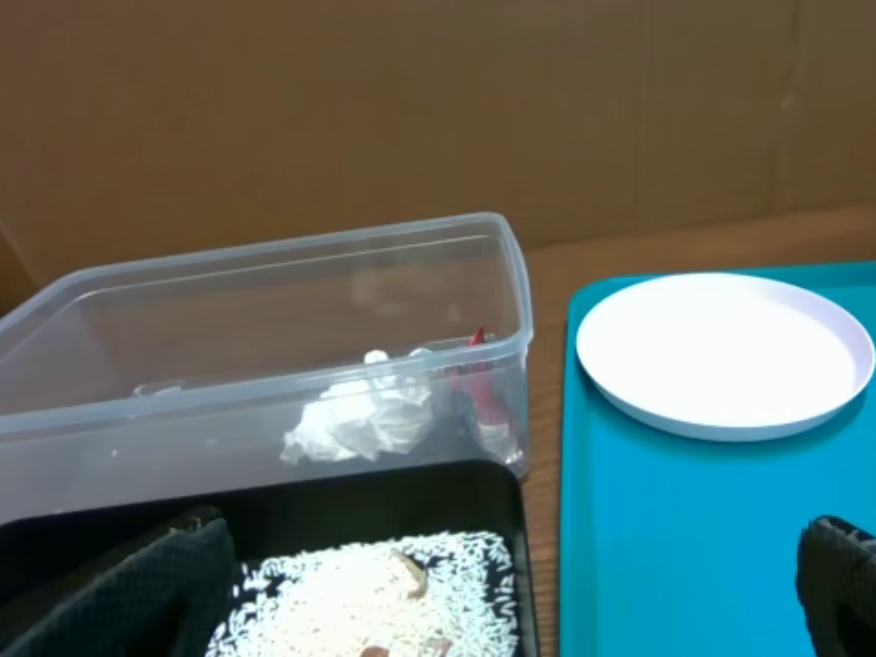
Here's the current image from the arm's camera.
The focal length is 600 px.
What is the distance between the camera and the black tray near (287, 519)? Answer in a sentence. The depth is 28.9 centimetres.
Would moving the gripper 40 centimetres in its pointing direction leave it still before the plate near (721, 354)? nope
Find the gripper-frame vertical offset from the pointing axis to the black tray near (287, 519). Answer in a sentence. Go 13.8 centimetres down.
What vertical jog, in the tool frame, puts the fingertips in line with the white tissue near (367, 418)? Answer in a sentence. Move 9.1 centimetres down.
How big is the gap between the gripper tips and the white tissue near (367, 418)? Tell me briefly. Estimated at 20.2 centimetres.
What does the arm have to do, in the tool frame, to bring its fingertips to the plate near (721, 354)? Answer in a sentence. The gripper should go 13.9 centimetres to the right, 12.1 centimetres down and 28.7 centimetres forward.
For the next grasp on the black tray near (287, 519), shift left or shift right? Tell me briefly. Left for the black tray near (287, 519).
